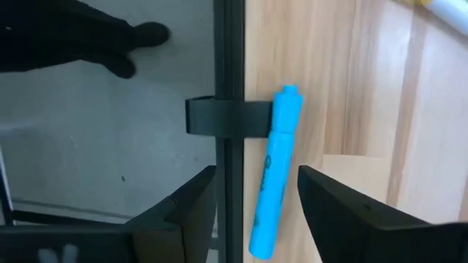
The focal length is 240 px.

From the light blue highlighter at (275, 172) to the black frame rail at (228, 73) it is 7.1 centimeters.
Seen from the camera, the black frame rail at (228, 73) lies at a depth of 15.7 centimeters.
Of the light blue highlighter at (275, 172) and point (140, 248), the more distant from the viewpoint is the light blue highlighter at (275, 172).
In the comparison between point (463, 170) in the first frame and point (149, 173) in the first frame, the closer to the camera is point (463, 170) in the first frame.
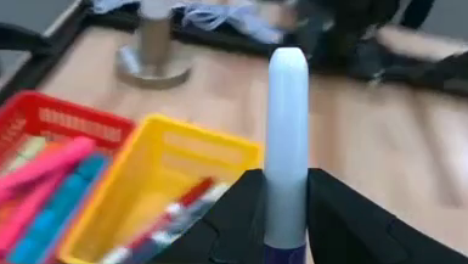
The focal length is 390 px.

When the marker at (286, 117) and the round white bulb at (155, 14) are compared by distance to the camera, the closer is the marker.
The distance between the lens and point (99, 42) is 54.0 centimeters.
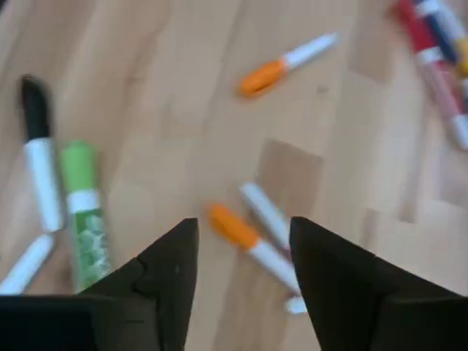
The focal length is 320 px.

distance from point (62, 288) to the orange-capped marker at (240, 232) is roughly 10.7 centimeters
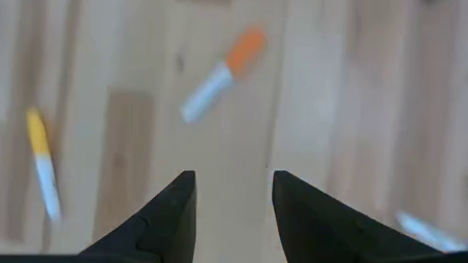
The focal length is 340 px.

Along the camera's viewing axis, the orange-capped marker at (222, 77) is 25.9 centimeters out.
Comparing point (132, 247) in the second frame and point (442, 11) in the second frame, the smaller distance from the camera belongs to point (132, 247) in the second frame.
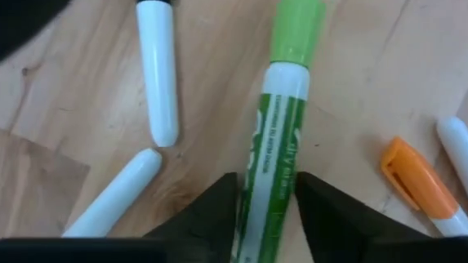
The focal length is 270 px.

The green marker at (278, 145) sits 8.3 centimeters from the camera.
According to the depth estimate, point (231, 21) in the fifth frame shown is 9.7 centimeters from the camera.
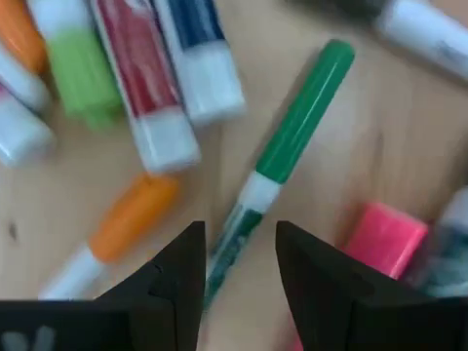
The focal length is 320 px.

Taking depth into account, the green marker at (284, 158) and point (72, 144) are 7.4 centimeters apart.
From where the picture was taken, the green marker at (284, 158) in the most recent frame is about 10.4 centimeters away.
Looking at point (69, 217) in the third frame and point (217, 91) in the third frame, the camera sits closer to point (69, 217) in the third frame.
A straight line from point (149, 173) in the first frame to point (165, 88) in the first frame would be 42.4 centimeters long.
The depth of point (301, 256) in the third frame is 9.7 centimeters.
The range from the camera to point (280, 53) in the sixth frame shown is 10.5 centimeters.
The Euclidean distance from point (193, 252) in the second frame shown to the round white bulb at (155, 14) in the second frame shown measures 42.9 centimeters.
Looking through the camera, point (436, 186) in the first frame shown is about 14.8 centimeters away.
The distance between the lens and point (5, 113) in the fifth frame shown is 9.4 centimeters.
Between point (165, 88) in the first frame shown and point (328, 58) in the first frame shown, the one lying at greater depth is point (165, 88) in the first frame shown.
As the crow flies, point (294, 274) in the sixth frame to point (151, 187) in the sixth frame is 5.2 centimeters.
